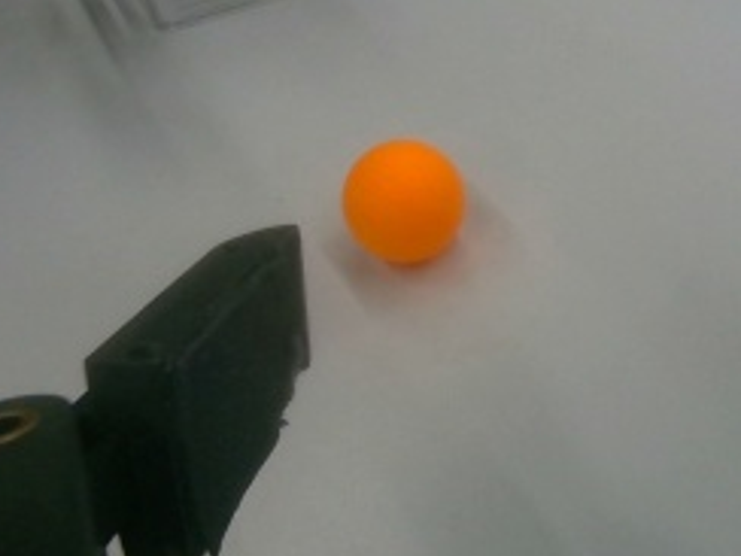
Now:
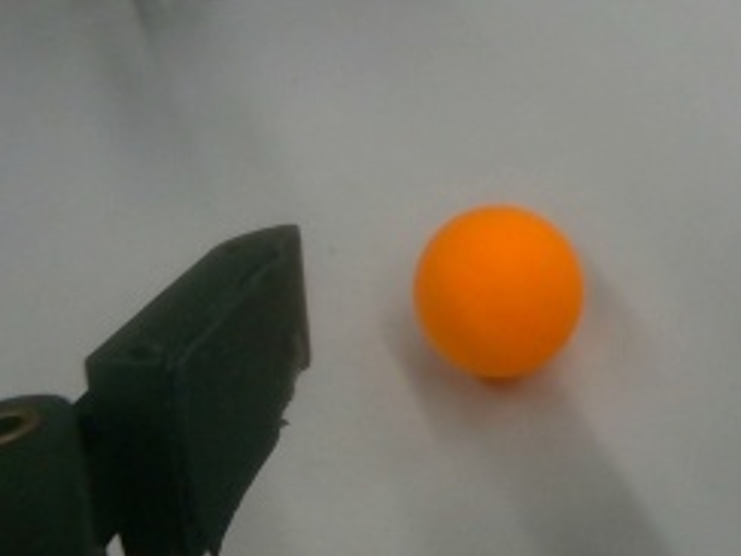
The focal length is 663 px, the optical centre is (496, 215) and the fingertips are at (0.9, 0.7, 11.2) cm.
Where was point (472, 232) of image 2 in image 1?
[383, 157]
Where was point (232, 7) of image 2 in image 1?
[184, 37]
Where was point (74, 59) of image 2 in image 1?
[54, 84]
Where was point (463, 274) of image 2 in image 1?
[376, 186]
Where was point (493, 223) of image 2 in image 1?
[400, 152]
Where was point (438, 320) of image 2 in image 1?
[358, 220]
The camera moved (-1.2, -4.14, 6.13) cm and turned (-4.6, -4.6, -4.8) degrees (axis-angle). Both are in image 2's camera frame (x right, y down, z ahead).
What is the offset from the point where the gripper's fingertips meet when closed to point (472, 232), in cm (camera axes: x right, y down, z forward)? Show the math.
Same point in image 1: (383, 157)
Lens distortion: small
Corrected for the turn = (383, 157) rotated by (4.6, 4.6, 4.8) degrees = (444, 97)
Parallax in y = 97 - 232 = -135 px
Pixels from centre = 97 - 215 = -118 px
Depth = (focal length · move down - pixels from centre · move ahead) / parallax = (663 · (-4.14) - (-118) · 6.13) / (-135) = (-2744.82 - (-723.34)) / (-135) = -2021.48 / (-135) = 15.0 cm
Right of the camera = (x - centre x) · depth / focal length = (472 - 496) · 15.0 / 663 = -0.5 cm
Down from the camera = (y - centre y) · depth / focal length = (232 - 215) · 15.0 / 663 = 0.4 cm
From the fingertips = (right, down, depth) - fingertips = (-0.5, 0.4, 15.0) - (0.9, 0.7, 11.2) = (-1.4, -0.3, 3.8) cm
Would the fingertips close on that exact spot? no
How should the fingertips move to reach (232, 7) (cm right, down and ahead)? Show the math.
Same point in image 1: (184, 37)
Lens distortion: small
Corrected for the turn = (184, 37) rotated by (4.6, 4.6, 4.8) degrees = (257, -38)
Parallax in y = -38 - 7 = -45 px
Pixels from centre = -38 - 215 = -253 px
Depth = (focal length · move down - pixels from centre · move ahead) / parallax = (663 · (-4.14) - (-253) · 6.13) / (-45) = (-2744.82 - (-1550.89)) / (-45) = -1193.93 / (-45) = 26.5 cm
Right of the camera = (x - centre x) · depth / focal length = (232 - 496) · 26.5 / 663 = -10.6 cm
Down from the camera = (y - centre y) · depth / focal length = (7 - 215) · 26.5 / 663 = -8.3 cm
From the fingertips = (right, down, depth) - fingertips = (-10.6, -8.3, 26.5) - (0.9, 0.7, 11.2) = (-11.5, -9.0, 15.3) cm
Would the fingertips close on that exact spot? no
